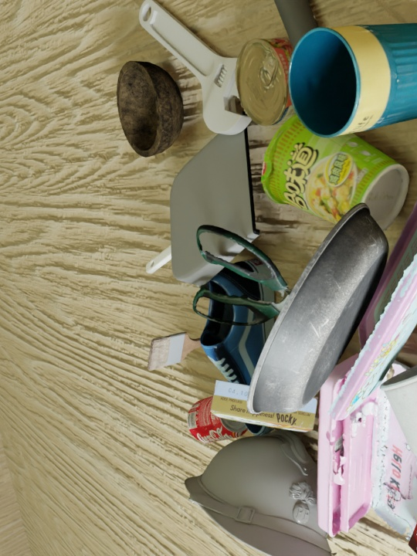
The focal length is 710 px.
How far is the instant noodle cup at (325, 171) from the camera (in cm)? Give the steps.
Edge pixels: (266, 149), (405, 200)
Actual size ≈ 13.6 cm
Apparent size = √((405 − 266)² + (200 − 149)²) = 148 px
Depth = focal length × actual size / apparent size = 710 × 13.6 / 148 = 65.2 cm
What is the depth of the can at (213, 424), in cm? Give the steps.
Edge pixels: (195, 403), (236, 438)
Actual size ≈ 7.7 cm
Apparent size = √((236 − 195)² + (438 − 403)²) = 54 px
Depth = focal length × actual size / apparent size = 710 × 7.7 / 54 = 101.2 cm
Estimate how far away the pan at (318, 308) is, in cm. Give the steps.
Edge pixels: (367, 207), (255, 413)
Actual size ≈ 21.3 cm
Apparent size = √((367 − 255)² + (413 − 207)²) = 234 px
Depth = focal length × actual size / apparent size = 710 × 21.3 / 234 = 64.6 cm
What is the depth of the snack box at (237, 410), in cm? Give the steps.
Edge pixels: (212, 398), (315, 417)
Actual size ≈ 11.5 cm
Apparent size = √((315 − 212)² + (417 − 398)²) = 105 px
Depth = focal length × actual size / apparent size = 710 × 11.5 / 105 = 77.8 cm
